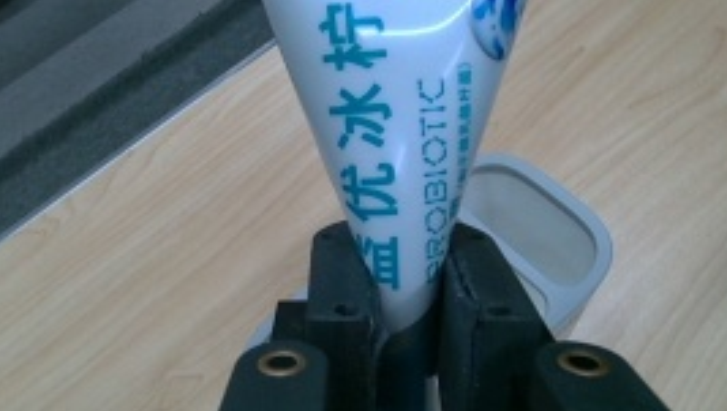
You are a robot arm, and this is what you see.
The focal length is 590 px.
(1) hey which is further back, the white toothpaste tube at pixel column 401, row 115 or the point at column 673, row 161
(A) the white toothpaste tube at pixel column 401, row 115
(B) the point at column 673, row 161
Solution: B
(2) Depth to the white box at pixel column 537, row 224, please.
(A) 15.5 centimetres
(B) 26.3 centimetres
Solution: B
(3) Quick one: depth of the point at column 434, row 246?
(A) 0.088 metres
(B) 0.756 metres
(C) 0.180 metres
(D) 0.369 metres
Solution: A
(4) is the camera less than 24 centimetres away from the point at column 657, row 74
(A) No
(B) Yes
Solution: A
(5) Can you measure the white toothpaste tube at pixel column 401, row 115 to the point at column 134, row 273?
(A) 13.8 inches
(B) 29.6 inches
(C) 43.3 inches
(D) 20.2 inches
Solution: A
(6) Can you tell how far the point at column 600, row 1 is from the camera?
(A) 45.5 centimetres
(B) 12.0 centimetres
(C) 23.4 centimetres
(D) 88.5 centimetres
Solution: A
